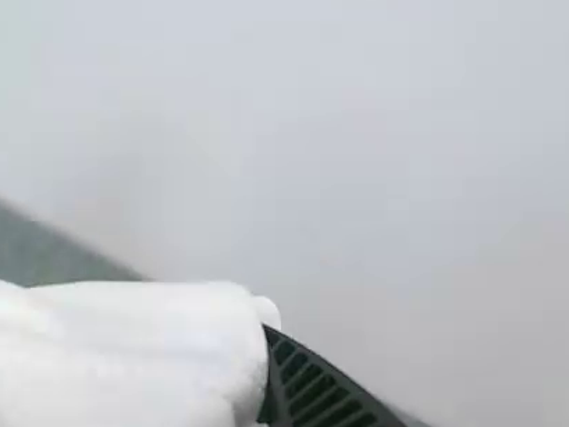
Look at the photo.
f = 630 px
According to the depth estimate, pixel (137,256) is 62.8 centimeters from the camera.
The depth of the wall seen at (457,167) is 55.2 centimeters.
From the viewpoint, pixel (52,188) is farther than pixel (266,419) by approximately 48.5 centimeters.
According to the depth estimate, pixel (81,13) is 52.6 centimeters from the camera.
